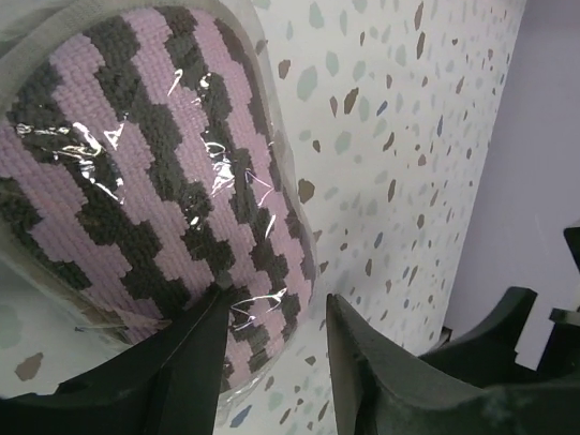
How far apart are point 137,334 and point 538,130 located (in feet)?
2.018

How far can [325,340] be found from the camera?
0.344 m

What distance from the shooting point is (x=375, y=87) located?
0.983 feet

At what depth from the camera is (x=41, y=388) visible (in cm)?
16.2

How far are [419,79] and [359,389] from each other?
0.329 meters

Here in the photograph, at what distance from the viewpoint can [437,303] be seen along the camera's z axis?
597 millimetres

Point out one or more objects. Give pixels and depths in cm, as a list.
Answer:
- wrapped purple sponge (131, 185): 11.0 cm

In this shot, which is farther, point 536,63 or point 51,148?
point 536,63

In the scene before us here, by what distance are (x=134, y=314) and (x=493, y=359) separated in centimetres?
23.1

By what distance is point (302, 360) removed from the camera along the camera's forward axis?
323 millimetres

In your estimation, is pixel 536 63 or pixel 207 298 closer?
pixel 207 298

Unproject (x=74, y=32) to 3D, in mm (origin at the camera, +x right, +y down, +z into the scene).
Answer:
(-50, -43, 99)

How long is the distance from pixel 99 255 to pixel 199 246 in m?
0.031

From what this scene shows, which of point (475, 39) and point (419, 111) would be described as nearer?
point (419, 111)

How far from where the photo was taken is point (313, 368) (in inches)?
13.38

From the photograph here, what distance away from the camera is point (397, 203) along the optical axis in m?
0.385

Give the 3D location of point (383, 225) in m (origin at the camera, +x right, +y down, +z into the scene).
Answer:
(0.083, 0.007, 0.372)

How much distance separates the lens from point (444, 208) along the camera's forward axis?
0.499 m
